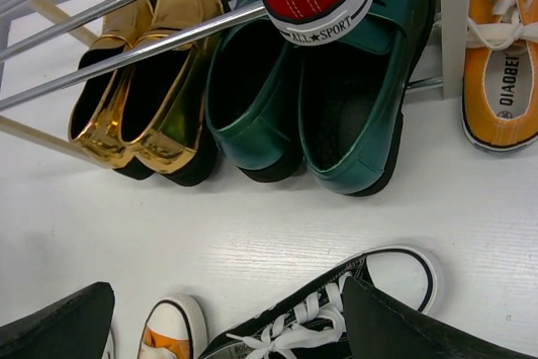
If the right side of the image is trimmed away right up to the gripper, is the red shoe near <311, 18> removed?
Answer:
yes
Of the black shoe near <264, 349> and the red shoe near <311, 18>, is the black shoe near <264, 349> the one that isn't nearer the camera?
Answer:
yes
